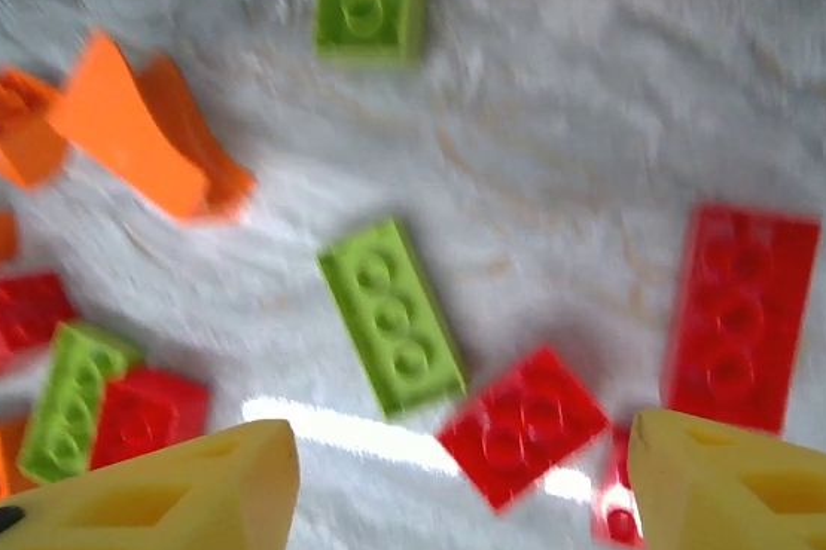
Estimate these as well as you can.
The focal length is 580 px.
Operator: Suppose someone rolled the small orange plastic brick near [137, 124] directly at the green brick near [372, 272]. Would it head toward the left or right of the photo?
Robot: Right
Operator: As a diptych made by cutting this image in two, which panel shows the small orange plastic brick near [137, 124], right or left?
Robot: Left
